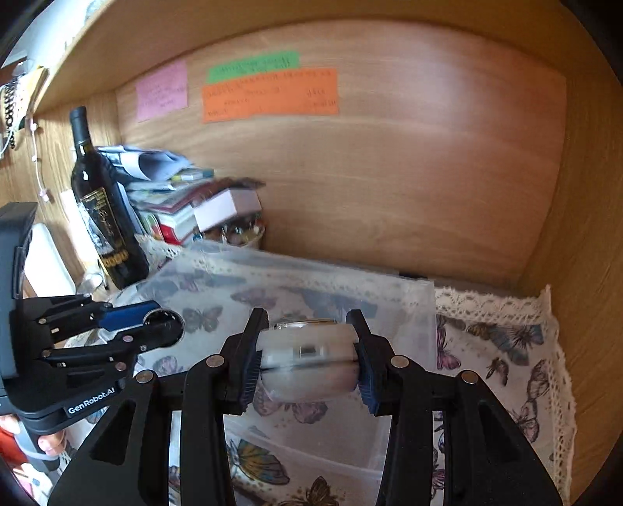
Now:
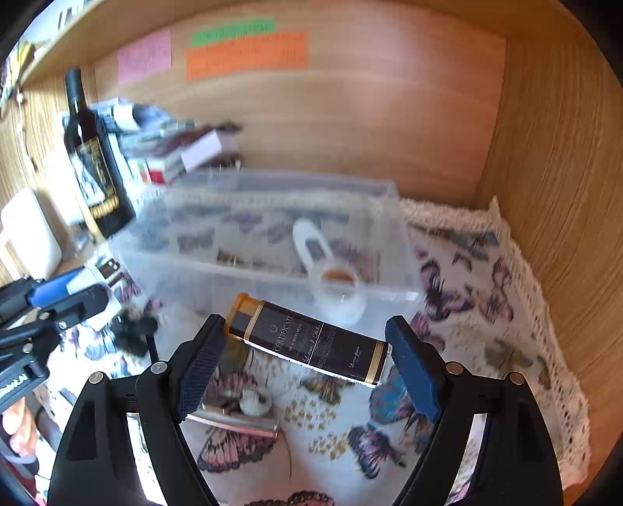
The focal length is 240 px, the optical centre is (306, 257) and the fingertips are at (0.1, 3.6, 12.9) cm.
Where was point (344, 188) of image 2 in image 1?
[375, 272]
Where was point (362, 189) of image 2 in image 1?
[396, 276]
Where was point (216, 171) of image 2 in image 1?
[232, 234]
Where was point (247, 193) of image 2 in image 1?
[263, 267]
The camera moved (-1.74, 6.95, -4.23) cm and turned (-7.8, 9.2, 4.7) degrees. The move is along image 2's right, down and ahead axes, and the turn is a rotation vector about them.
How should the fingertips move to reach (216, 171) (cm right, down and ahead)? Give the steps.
In image 1: (232, 234)
Lens distortion: too large to triangulate
Estimated depth ≈ 26.8 cm
Right of the camera ≈ -11.1 cm
Down from the camera ≈ -10.6 cm
From the fingertips = (right, down, depth) - fingertips = (-11.1, -10.6, 26.8) - (0.1, 3.6, 12.9) = (-11.2, -14.2, 13.9) cm
Is that point where the fingertips would close? no
